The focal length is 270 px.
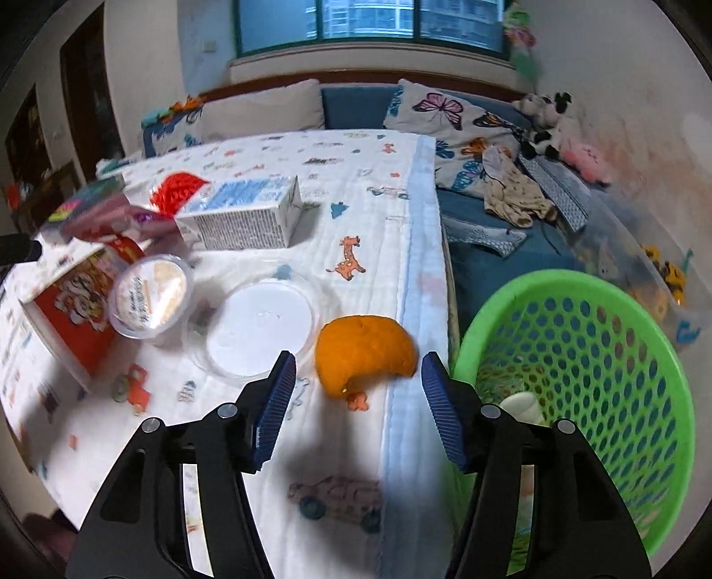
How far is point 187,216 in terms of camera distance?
0.665 feet

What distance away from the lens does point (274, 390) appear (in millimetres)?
90

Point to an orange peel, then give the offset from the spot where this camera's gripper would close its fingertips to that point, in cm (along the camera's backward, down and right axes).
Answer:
(363, 354), offset (0.3, -0.5, 0.1)

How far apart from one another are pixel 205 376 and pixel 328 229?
0.162m

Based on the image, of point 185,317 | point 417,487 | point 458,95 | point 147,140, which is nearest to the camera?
point 417,487

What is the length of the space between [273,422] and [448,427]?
60 millimetres

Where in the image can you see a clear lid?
(260, 330)

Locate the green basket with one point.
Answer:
[623, 339]

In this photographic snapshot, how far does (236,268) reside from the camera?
212 mm

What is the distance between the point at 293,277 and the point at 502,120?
4.002 ft

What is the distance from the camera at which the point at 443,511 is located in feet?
0.297

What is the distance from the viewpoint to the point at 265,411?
0.078 meters

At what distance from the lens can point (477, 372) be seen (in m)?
0.134

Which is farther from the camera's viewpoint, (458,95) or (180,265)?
(458,95)

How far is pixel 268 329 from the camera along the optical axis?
0.558ft

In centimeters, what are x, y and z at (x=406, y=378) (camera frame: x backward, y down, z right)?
(-14.3, 5.0, 2.7)

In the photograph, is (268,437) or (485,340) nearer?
(268,437)

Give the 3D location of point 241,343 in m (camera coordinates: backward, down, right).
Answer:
(-0.163, 0.036, -0.075)

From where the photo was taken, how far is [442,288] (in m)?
0.187

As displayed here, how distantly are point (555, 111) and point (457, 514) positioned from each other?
1.316m
